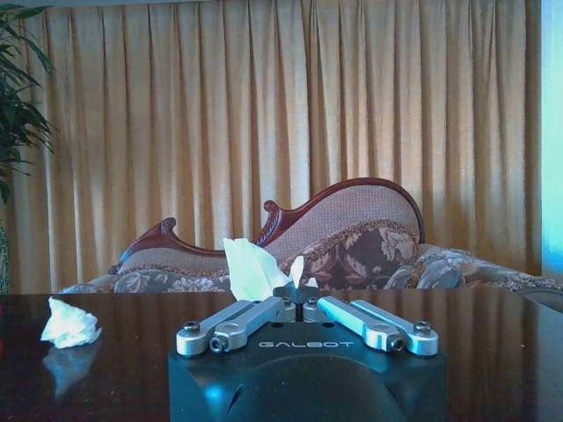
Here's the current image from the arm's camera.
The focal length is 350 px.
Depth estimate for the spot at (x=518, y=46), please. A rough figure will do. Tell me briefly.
About 231 cm.
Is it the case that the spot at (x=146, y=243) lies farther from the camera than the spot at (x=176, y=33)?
nope
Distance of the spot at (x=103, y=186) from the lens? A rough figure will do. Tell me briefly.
Depth: 244 cm.
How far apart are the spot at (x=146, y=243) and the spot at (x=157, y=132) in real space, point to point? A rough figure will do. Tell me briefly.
My estimate is 91 cm.
